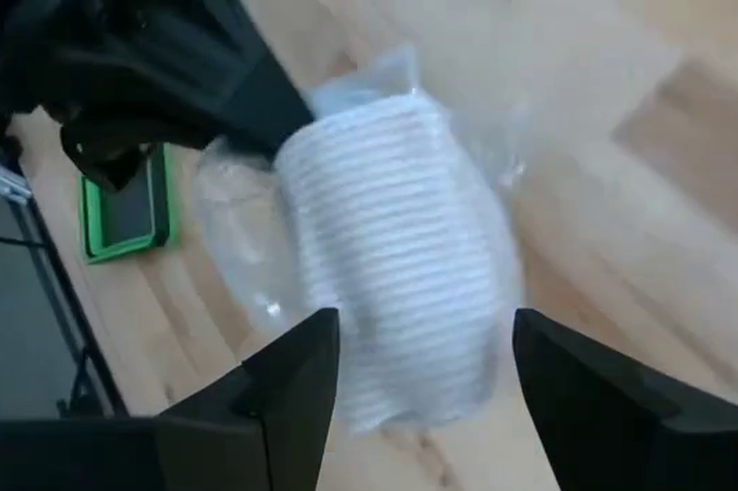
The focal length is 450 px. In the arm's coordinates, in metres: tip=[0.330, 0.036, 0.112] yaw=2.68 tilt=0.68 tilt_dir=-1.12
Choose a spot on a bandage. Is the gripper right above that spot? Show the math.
Bandage: pixel (393, 277)
Spot straight below the gripper: (447, 321)
Gap right in the picture ~ -0.012 m
Gap up in the picture ~ 0.012 m
Picture right, in the arm's axes = (cos(yaw), sin(yaw)) = (cos(2.68), sin(2.68)) = (-0.895, 0.445)
Picture up, in the arm's axes = (-sin(yaw), cos(yaw)) = (-0.445, -0.895)
Move = gap right * picture right + gap up * picture up = -0.012 * (-0.895, 0.445) + 0.012 * (-0.445, -0.895) = (0.005, -0.016) m
Goal = tip + move = (0.330, 0.036) + (0.005, -0.016) = (0.335, 0.020) m
Distance to move = sqrt(0.005**2 + (-0.016)**2) = 0.017 m
Lined up (within 0.02 m)? 0.017 < 0.02, so yes
